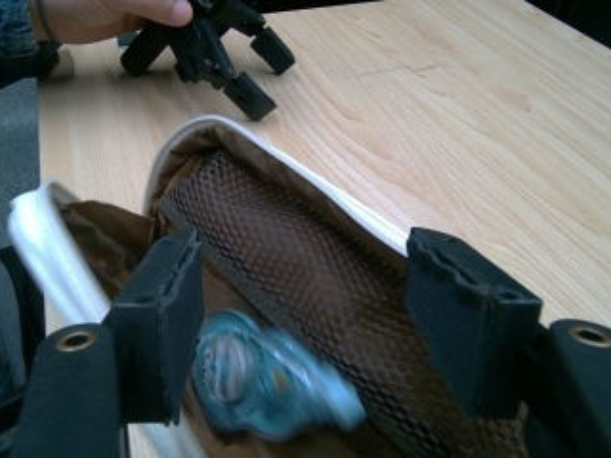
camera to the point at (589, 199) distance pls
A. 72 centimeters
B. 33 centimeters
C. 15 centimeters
B
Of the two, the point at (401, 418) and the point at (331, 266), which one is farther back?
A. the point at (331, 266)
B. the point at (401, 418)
A
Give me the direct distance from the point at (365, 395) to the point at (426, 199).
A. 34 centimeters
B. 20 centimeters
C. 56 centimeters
B
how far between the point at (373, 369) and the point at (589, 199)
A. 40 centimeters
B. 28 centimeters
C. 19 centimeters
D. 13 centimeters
B
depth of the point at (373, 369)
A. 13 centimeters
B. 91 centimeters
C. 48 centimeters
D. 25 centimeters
A
